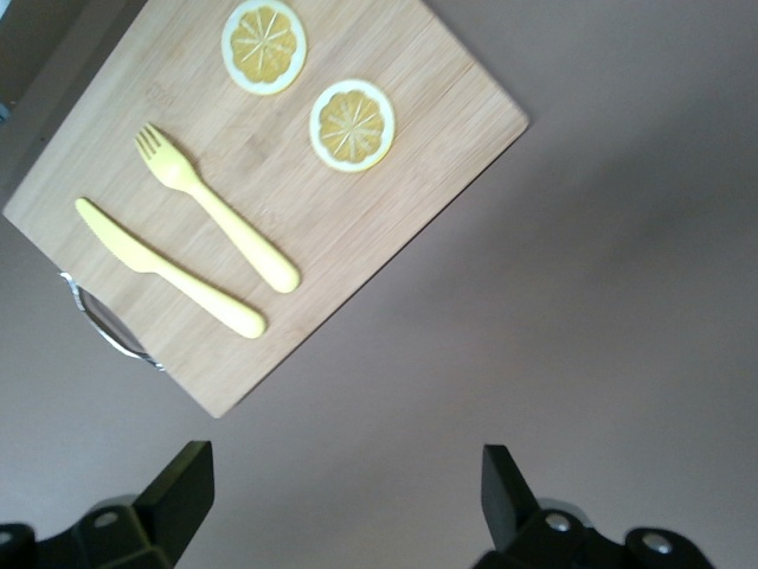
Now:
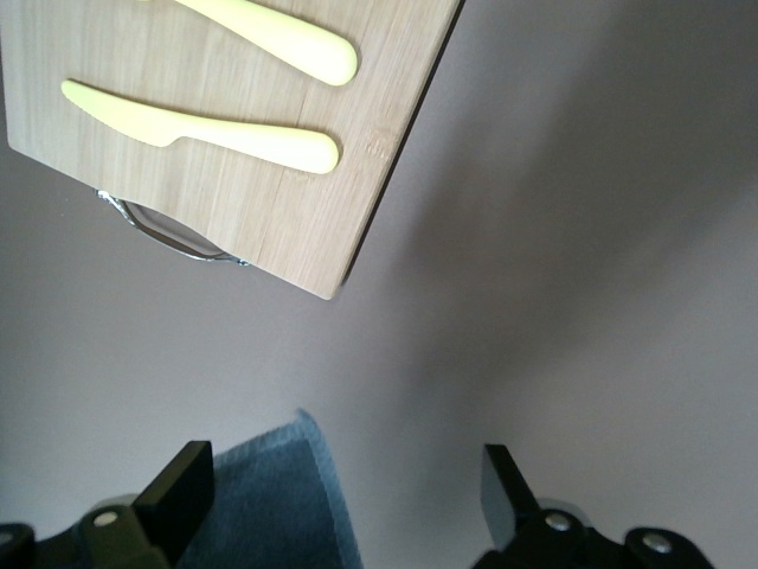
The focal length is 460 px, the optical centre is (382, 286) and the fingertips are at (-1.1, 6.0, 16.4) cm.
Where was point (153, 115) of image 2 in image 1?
[139, 249]
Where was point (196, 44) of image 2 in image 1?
[194, 223]
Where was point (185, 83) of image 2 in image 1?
[174, 240]
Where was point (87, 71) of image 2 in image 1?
[102, 200]
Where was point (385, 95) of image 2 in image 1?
[308, 308]
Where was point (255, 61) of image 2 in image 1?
[231, 251]
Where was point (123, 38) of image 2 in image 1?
[143, 195]
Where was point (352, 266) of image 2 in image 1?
[242, 400]
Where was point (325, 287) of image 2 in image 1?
[217, 409]
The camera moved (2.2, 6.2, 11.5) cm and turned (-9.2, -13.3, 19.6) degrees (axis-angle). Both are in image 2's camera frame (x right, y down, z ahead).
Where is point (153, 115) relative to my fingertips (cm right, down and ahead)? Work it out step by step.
Same point in image 1: (139, 249)
Lens distortion: small
Without the rotation = (139, 249) rotated by (9.2, 13.3, -19.6) degrees = (249, 242)
Disparity in y = 242 - 115 = 127 px
Pixels from centre = 242 - 286 = -44 px
Depth = (focal length * move down - pixels from centre * move ahead) / disparity = (460 * 6.2 - (-44) * 11.5) / 127 = (2852 - (-506)) / 127 = 3358 / 127 = 26.4 cm
Right of the camera: about -13.2 cm
Down from the camera: about -10.0 cm
From the fingertips = (right, down, depth) - fingertips = (-13.2, -10.0, 26.4) - (-1.1, 6.0, 16.4) = (-12.1, -16.0, 10.0) cm
Between the fingers? no
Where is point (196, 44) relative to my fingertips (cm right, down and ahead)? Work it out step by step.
Same point in image 1: (194, 223)
Lens distortion: small
Without the rotation = (194, 223) rotated by (9.2, 13.3, -19.6) degrees = (283, 201)
Disparity in y = 201 - 44 = 157 px
Pixels from centre = 201 - 286 = -85 px
Depth = (focal length * move down - pixels from centre * move ahead) / disparity = (460 * 6.2 - (-85) * 11.5) / 157 = (2852 - (-977.5)) / 157 = 3829.5 / 157 = 24.4 cm
Right of the camera: about -10.0 cm
Down from the camera: about -13.0 cm
From the fingertips = (right, down, depth) - fingertips = (-10.0, -13.0, 24.4) - (-1.1, 6.0, 16.4) = (-8.9, -19.0, 8.0) cm
Between the fingers? no
